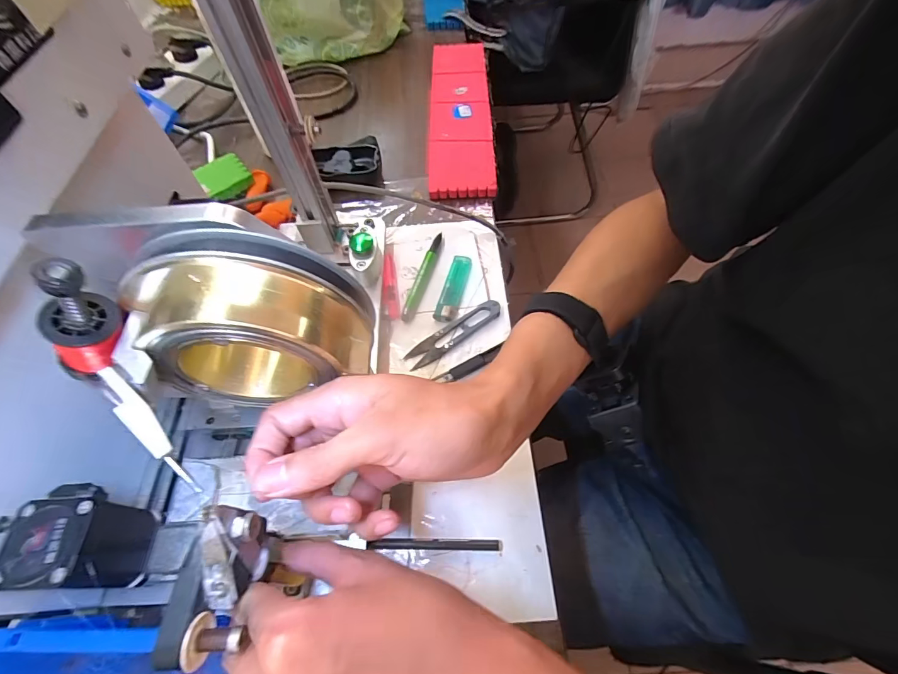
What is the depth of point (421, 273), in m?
0.42
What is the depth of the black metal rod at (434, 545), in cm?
29.1
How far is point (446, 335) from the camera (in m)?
0.38
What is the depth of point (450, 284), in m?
0.41
